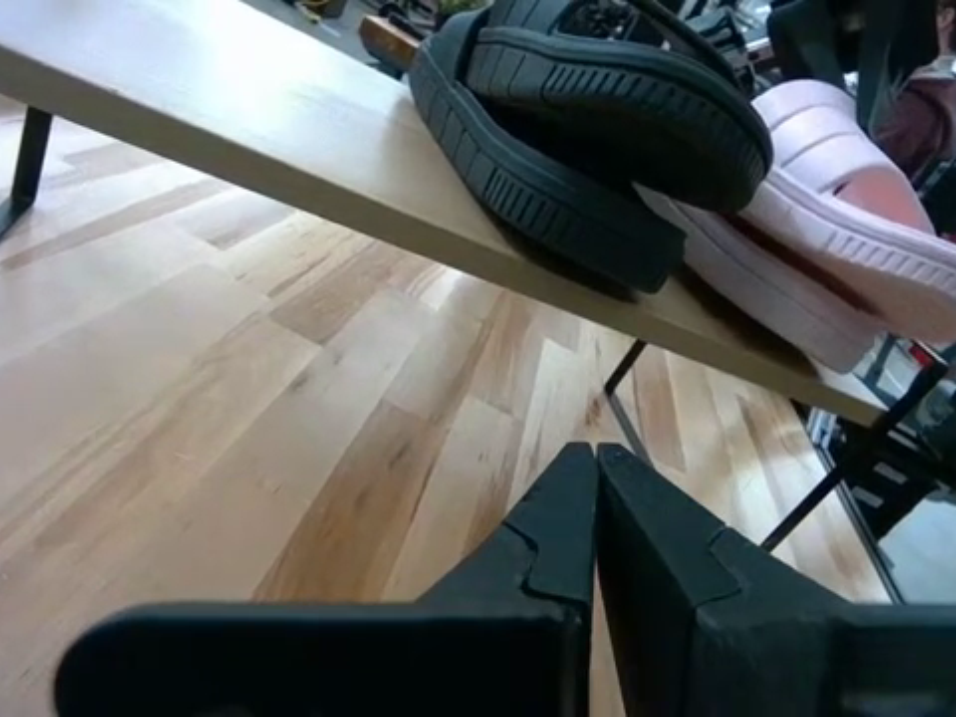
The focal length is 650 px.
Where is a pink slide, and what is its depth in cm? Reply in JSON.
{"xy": [755, 271], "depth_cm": 26.4}
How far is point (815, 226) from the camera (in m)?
0.232
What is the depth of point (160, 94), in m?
0.177
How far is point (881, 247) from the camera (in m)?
0.222
